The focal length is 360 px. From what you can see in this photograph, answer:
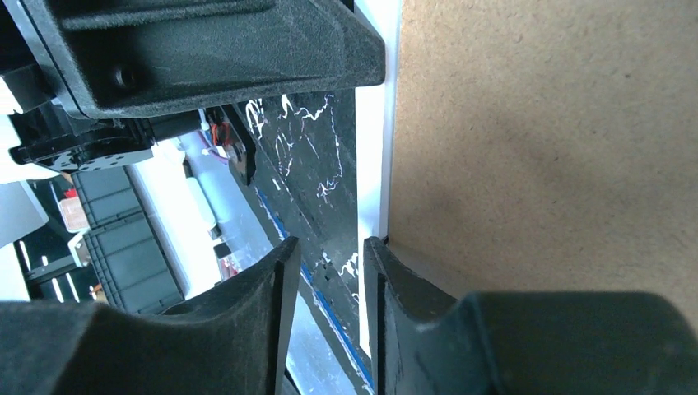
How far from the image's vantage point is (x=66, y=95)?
9.6cm

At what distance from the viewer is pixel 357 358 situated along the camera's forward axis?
0.943 ft

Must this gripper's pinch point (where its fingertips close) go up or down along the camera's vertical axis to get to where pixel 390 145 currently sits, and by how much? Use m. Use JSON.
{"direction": "up", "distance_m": 0.037}

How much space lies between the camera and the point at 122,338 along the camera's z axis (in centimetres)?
3.9

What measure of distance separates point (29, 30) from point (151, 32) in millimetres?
27

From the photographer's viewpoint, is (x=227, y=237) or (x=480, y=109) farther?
(x=227, y=237)

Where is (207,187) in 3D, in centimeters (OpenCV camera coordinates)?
(-25.9, -2.6, 64.6)

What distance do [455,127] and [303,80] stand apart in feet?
0.15

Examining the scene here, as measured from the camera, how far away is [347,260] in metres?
0.23

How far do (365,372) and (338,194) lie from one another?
165 mm

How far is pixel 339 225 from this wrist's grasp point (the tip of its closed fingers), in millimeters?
65

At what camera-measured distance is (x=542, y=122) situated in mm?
77

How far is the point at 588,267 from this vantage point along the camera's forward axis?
0.08 m

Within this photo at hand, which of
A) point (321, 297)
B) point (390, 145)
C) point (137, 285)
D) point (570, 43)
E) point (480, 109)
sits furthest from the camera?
point (137, 285)

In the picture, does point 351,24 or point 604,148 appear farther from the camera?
point 351,24

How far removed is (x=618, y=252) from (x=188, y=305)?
9.1cm

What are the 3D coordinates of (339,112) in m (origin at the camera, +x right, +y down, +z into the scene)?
(-0.005, -0.041, 0.164)

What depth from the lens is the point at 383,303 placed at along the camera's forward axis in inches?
3.58

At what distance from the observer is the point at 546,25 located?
2.69 inches

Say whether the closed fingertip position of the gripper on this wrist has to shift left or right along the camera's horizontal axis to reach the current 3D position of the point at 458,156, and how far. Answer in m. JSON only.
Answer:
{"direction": "right", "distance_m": 0.038}

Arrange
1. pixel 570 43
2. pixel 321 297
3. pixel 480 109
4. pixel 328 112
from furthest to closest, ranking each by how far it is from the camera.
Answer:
pixel 321 297
pixel 328 112
pixel 480 109
pixel 570 43

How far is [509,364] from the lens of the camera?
3.1 cm

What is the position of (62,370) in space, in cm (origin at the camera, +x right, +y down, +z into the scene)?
(-2.5, 1.5, 3.1)

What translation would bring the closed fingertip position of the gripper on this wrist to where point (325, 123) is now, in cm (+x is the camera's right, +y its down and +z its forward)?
(-0.4, -5.6, 3.0)

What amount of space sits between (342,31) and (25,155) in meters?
0.29

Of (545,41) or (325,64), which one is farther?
(325,64)

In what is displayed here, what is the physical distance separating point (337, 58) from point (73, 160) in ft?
0.94
